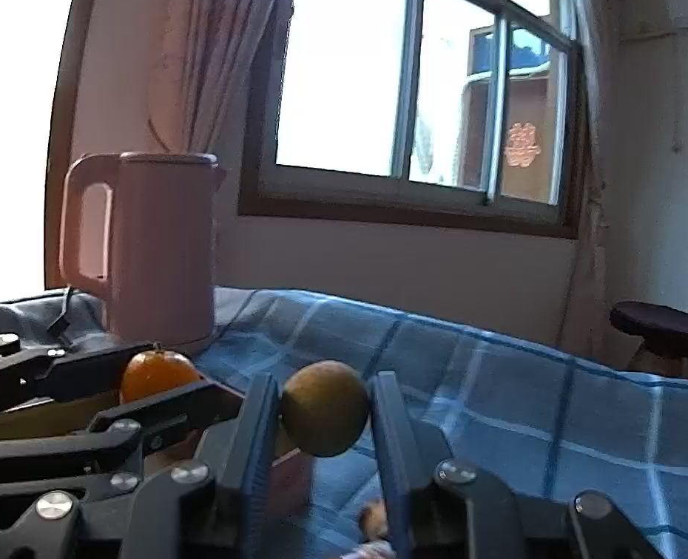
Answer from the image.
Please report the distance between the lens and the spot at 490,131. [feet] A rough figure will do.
6 ft.
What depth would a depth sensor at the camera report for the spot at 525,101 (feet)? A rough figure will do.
7 ft.
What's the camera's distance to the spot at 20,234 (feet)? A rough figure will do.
3 ft.
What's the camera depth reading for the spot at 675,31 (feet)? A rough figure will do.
6 ft.
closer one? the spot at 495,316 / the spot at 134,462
The spot at 134,462.
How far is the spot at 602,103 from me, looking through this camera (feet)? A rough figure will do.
7 ft.
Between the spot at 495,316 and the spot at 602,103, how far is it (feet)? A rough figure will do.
4 ft.
